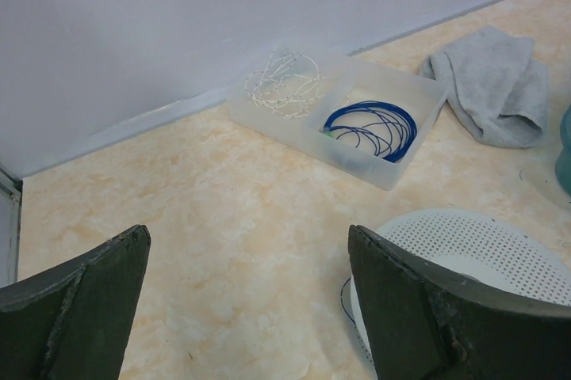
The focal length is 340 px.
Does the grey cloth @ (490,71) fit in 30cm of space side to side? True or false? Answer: true
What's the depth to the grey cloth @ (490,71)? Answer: approx. 49.6cm
